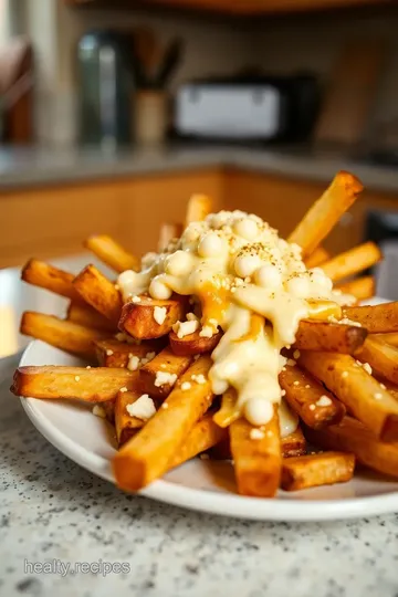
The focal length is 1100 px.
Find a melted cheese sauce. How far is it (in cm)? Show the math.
Position in the image: (241, 302)
Endpoints: (192, 222), (296, 423)
Size in the image = √((296 - 192)² + (423 - 222)²) = 226 px
Real size ≈ 10.7 cm
Depth = focal length · real size / size in the image = 1100 · 10.7 / 226 = 52.1 cm
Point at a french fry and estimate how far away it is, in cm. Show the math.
Position in the image: (164, 431)
Endpoints: (122, 488), (211, 363)
Size in the image = √((211 - 122)² + (488 - 363)²) = 153 px
Real size ≈ 6.3 cm
Depth = focal length · real size / size in the image = 1100 · 6.3 / 153 = 45.3 cm
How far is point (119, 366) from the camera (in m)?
0.535
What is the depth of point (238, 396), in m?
0.483
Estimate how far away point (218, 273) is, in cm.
52.6
